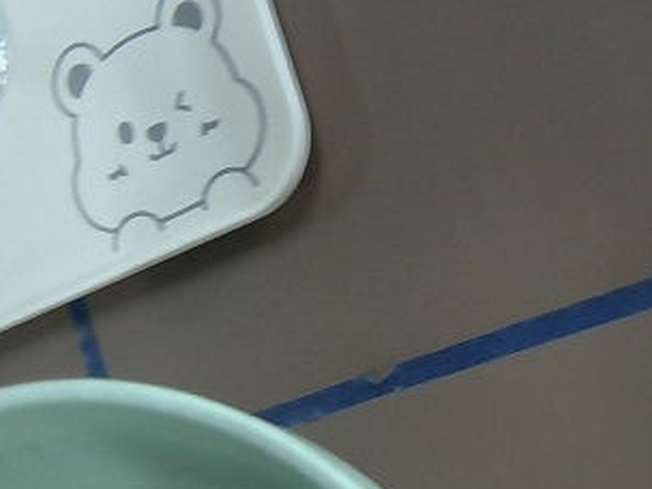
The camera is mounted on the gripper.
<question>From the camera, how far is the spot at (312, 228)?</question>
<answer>38.5 cm</answer>
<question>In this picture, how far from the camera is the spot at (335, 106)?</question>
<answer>37.9 cm</answer>
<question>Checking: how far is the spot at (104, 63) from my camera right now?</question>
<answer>43.7 cm</answer>
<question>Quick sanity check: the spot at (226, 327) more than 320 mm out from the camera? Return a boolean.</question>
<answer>true</answer>
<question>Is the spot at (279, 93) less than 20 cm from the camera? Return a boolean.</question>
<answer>false</answer>
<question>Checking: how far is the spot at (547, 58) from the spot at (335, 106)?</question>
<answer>8.5 cm</answer>
